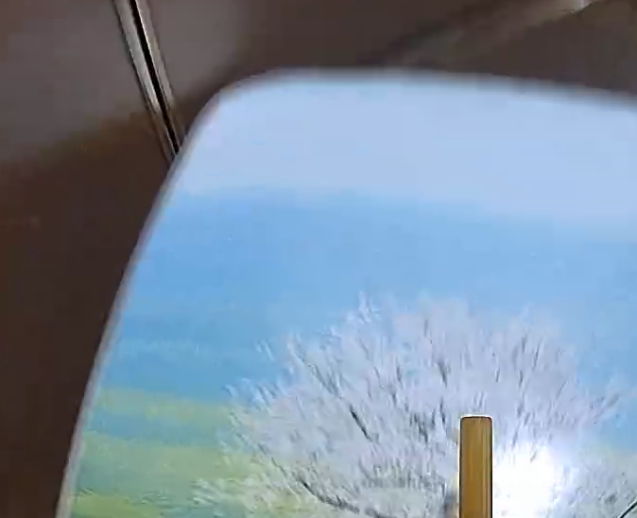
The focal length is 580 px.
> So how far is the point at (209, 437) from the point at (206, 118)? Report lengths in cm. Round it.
19
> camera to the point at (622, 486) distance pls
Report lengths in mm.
155
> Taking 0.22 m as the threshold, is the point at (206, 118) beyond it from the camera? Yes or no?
yes
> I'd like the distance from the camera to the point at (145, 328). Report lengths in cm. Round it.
22
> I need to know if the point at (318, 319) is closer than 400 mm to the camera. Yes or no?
yes
